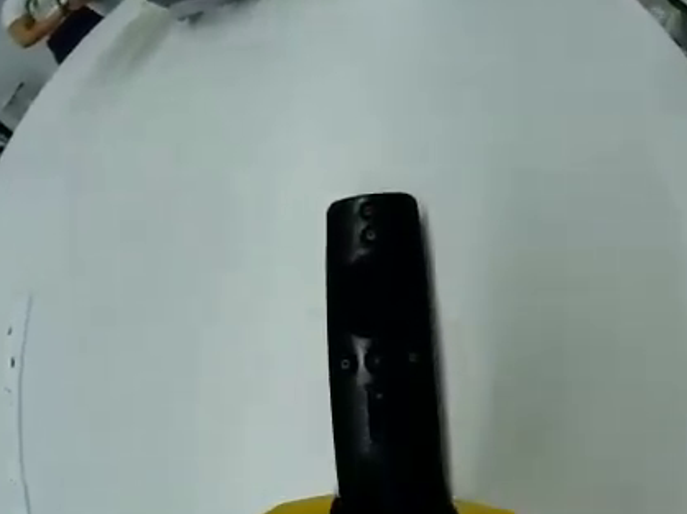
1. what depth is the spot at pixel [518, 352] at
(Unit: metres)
0.121 metres from the camera.
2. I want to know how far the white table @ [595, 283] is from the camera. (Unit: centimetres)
Maybe 12.3 centimetres.
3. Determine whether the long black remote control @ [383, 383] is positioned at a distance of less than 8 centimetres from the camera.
no
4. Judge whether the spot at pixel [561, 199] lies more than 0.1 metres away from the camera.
yes
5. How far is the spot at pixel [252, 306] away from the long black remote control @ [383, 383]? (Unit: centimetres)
Straight line: 7.5 centimetres.
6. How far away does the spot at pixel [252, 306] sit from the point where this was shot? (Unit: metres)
Approximately 0.154 metres.
